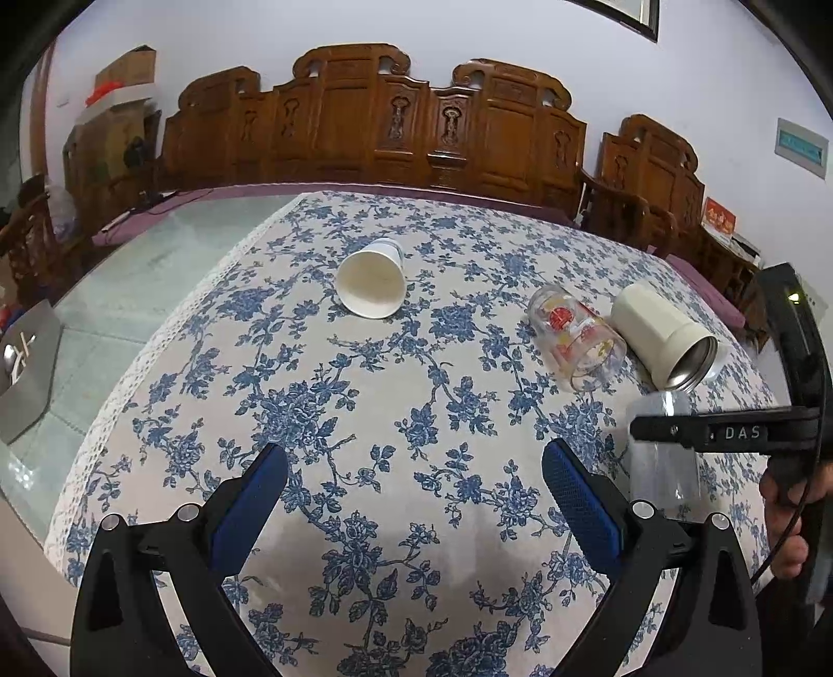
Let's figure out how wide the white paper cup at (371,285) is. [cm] About 6.8 cm
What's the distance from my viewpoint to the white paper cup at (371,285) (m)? About 0.303 m
